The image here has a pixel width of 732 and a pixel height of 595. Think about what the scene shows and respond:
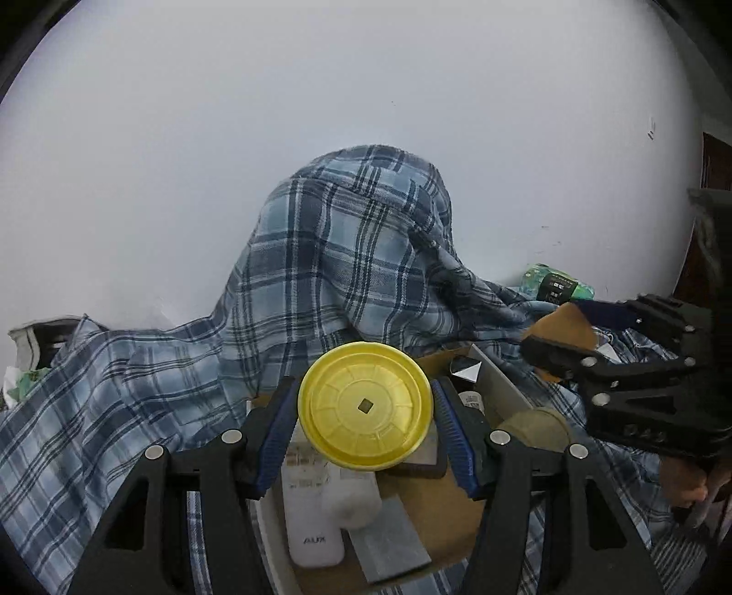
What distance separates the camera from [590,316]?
0.153 m

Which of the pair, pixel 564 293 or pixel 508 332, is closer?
pixel 508 332

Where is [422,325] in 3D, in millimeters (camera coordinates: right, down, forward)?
(54, 15, 263)

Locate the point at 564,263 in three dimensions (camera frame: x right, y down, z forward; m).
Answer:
(0.478, -0.109, 0.549)

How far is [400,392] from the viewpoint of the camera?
0.395 feet

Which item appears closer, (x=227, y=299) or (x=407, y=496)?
(x=407, y=496)

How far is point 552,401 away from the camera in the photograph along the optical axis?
25.2 centimetres

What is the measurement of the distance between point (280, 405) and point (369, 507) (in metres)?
0.105

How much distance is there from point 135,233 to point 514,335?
474 mm

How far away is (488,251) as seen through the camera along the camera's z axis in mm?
448

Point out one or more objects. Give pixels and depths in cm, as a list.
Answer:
- white remote [309,522]: 16.1 cm
- blue plaid shirt [352,256]: 20.5 cm
- round yellow lid [364,404]: 11.7 cm
- open cardboard box [457,522]: 17.0 cm

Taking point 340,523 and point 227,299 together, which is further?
point 227,299

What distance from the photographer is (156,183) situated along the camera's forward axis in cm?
23.2

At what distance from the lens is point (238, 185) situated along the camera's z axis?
27.4 centimetres

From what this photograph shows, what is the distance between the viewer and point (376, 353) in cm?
12.6

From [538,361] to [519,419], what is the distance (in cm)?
7.1

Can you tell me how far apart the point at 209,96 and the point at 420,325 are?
1.103 ft

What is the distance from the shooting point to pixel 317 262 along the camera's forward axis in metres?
0.201
